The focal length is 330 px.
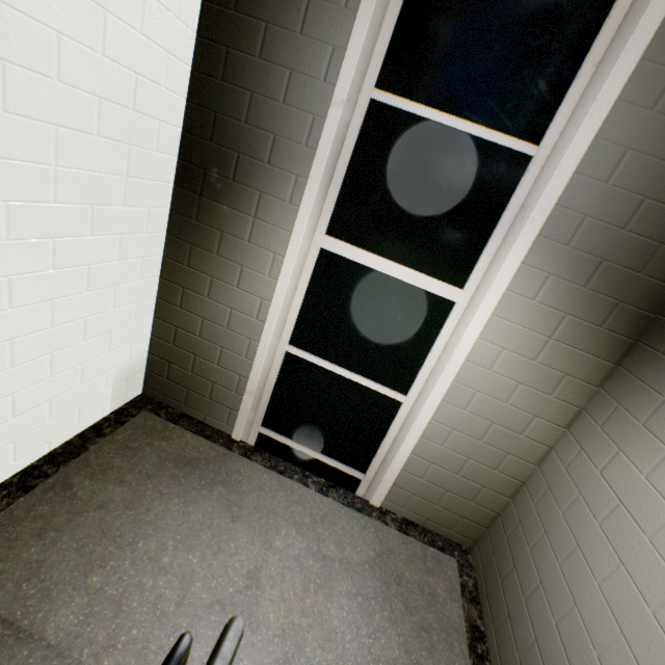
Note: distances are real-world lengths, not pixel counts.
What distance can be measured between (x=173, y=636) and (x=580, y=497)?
220 centimetres

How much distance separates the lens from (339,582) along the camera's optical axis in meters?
2.05

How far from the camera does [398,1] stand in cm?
179

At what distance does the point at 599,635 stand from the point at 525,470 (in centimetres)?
96

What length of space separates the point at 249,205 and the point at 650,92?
214 cm

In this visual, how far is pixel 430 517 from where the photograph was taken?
2.62 m

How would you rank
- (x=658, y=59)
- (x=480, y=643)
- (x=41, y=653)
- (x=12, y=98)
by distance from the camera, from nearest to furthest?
1. (x=12, y=98)
2. (x=41, y=653)
3. (x=658, y=59)
4. (x=480, y=643)

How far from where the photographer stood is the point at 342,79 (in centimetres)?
180

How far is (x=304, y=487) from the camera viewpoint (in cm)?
259

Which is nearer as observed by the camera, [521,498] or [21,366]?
[21,366]

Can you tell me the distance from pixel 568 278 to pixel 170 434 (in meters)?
2.91

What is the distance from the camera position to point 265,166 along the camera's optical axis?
2.06 m

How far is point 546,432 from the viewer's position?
2189mm

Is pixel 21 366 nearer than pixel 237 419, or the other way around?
pixel 21 366

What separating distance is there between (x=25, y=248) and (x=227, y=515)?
6.10ft

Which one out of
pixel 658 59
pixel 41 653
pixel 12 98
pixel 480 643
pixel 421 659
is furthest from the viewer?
pixel 480 643

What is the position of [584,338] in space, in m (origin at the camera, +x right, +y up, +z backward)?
(1.48, -0.03, -1.96)

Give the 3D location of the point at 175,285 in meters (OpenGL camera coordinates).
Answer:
(-1.17, 0.35, -2.47)

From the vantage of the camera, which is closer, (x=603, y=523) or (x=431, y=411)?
(x=603, y=523)

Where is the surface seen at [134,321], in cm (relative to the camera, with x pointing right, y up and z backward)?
(-144, 8, -242)

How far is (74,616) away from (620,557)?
8.15 feet

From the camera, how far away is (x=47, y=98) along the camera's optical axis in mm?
1360

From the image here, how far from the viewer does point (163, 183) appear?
214 cm
